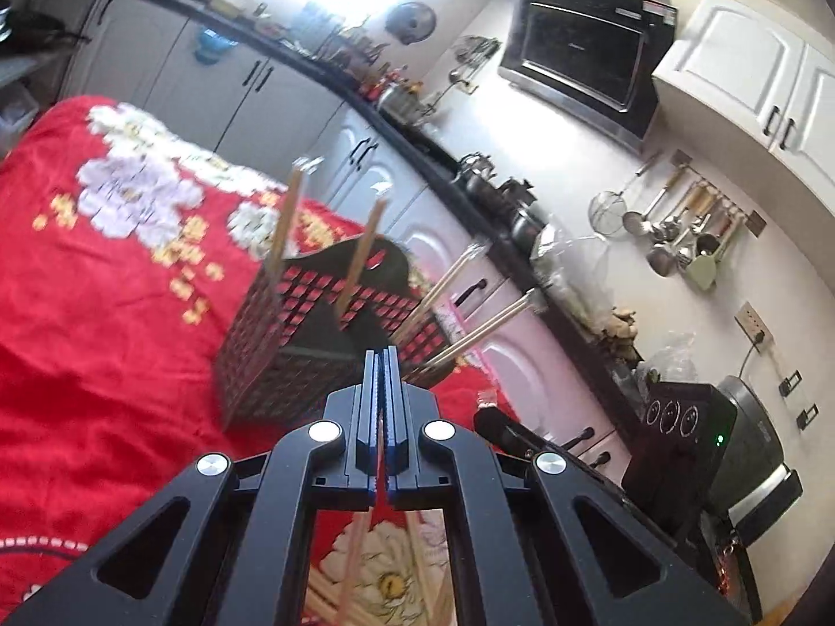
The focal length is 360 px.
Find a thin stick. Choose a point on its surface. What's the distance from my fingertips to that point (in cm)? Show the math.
Where the fingertips would meet: at (373, 371), depth ≈ 13.1 cm
Thin stick: at (363, 245), depth ≈ 25.4 cm
Forward = object depth − fingertip depth = 25.4 − 13.1 = 12.3 cm
Right of the fingertips ≈ -0.7 cm
Down from the fingertips ≈ -5.8 cm
Total distance = √(forward² + right² + down²) = √(12.3² + (-0.7)² + (-5.8)²) = 13.6 cm
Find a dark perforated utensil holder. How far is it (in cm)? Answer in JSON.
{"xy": [286, 354], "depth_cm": 20.4}
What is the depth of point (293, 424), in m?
0.278
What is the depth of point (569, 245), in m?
0.648
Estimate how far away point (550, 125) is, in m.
1.304
